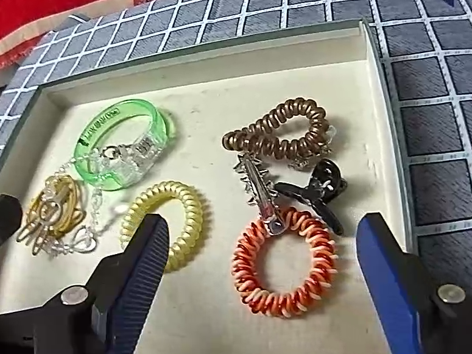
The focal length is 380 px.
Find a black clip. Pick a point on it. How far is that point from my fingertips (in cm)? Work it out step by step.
Where the fingertips would meet: at (263, 230), depth: about 12.9 cm
Black clip: at (326, 182), depth: about 18.6 cm
Forward = object depth - fingertip depth = 18.6 - 12.9 = 5.7 cm
Right of the fingertips: about 3.2 cm
Down from the fingertips: about -0.9 cm
Total distance = sqrt(forward^2 + right^2 + down^2) = sqrt(5.7^2 + 3.2^2 + (-0.9)^2) = 6.6 cm
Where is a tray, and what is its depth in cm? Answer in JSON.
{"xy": [211, 88], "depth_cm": 28.2}
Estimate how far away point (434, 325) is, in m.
0.069
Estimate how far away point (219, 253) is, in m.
0.194
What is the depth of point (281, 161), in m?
0.223
